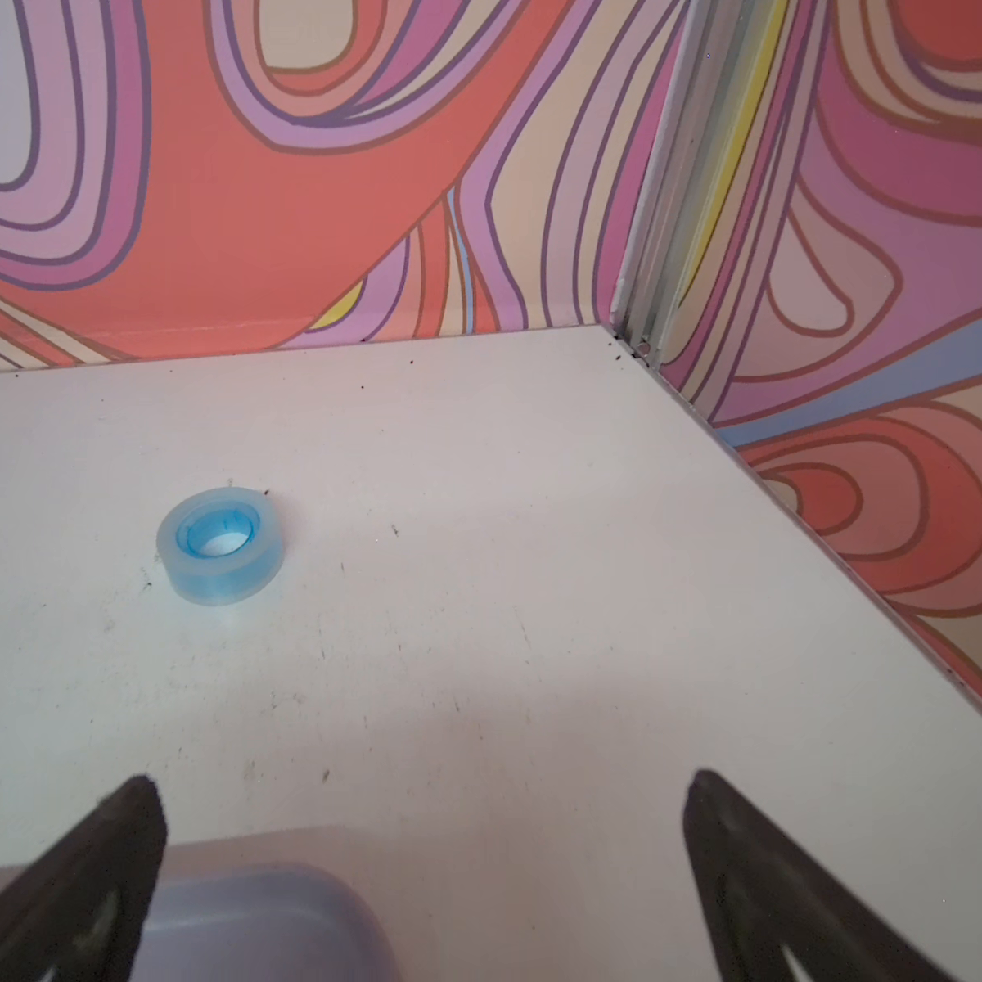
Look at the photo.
How far should I advance the hand so its fingertips are level with the blue tape roll? Roughly is fine.
=> The remaining forward travel before the fingers are even with the blue tape roll is 162 mm.
How much lateral travel brings the tool tip in line with the blue tape roll? Roughly is fine.
=> Measured sideways from the fingers, the position of the blue tape roll is 103 mm to the left.
